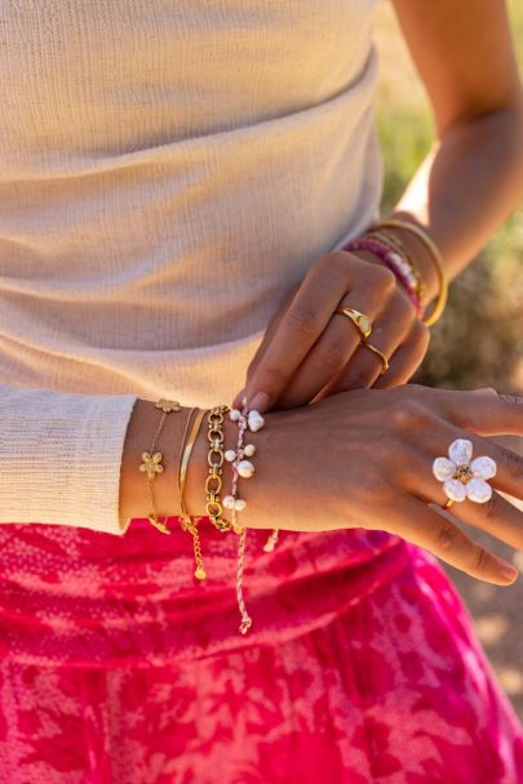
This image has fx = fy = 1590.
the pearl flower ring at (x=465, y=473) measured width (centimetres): 2.7
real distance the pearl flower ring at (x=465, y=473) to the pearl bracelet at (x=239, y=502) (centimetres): 10.0
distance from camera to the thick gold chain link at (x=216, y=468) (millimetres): 696
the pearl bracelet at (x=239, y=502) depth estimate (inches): 27.2
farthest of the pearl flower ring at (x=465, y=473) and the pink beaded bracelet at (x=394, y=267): pink beaded bracelet
